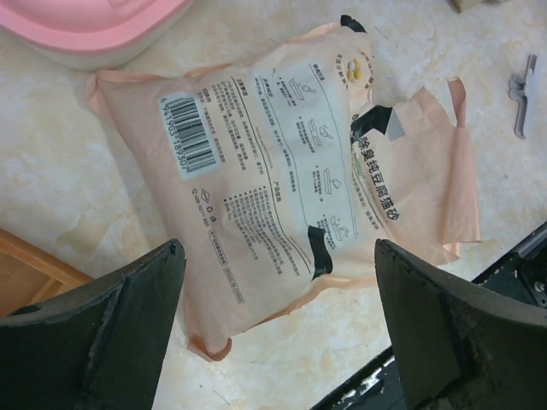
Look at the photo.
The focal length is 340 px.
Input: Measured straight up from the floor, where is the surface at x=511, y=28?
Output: 0.0 inches
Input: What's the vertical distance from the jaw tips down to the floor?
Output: 7.0 inches
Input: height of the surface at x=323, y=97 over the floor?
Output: 2.9 inches
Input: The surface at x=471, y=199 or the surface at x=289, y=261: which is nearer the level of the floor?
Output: the surface at x=289, y=261
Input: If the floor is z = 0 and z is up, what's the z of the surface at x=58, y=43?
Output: 3.3 inches
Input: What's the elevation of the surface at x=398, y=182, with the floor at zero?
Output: 2.2 inches
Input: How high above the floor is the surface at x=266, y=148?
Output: 2.8 inches
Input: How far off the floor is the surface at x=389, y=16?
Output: 0.0 inches
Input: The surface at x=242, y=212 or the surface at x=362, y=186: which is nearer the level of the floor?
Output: the surface at x=362, y=186
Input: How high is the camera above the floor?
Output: 12.6 inches
